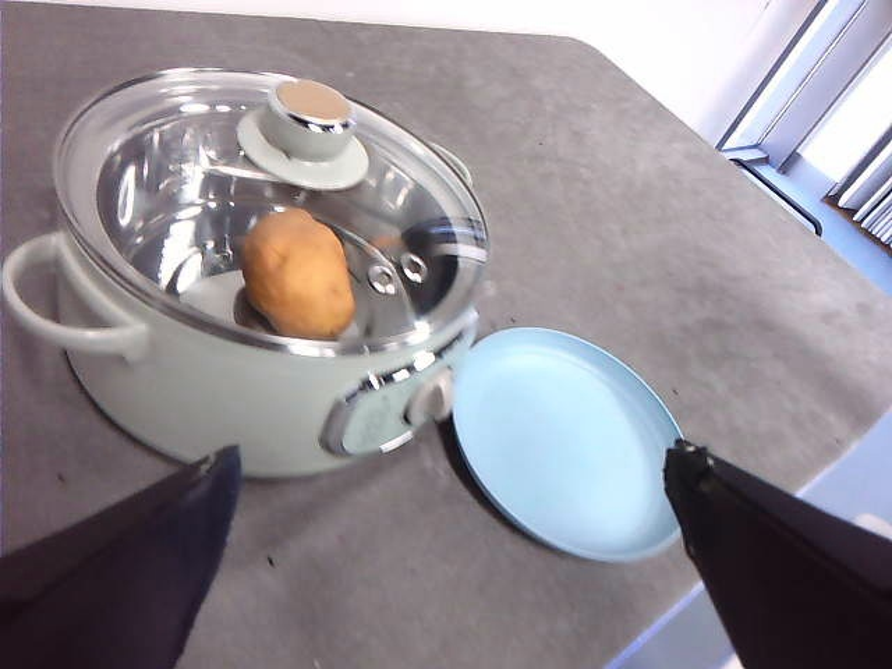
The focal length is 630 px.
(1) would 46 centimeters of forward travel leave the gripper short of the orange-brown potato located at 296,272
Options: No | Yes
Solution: No
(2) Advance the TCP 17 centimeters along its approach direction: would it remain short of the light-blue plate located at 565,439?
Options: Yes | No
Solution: Yes
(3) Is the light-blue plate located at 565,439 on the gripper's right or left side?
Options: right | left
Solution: right
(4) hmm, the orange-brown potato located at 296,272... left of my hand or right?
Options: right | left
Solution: left
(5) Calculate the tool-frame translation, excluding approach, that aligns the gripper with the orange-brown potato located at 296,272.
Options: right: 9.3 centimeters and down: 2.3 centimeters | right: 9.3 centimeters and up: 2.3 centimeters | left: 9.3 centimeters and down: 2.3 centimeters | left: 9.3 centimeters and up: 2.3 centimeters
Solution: left: 9.3 centimeters and down: 2.3 centimeters
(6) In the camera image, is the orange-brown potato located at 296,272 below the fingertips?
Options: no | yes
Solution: no
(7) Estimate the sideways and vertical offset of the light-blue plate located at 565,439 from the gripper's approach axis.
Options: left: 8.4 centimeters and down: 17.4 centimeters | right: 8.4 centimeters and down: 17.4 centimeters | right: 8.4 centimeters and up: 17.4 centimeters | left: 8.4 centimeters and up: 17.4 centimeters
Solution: right: 8.4 centimeters and down: 17.4 centimeters
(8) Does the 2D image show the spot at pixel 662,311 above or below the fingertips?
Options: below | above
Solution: above
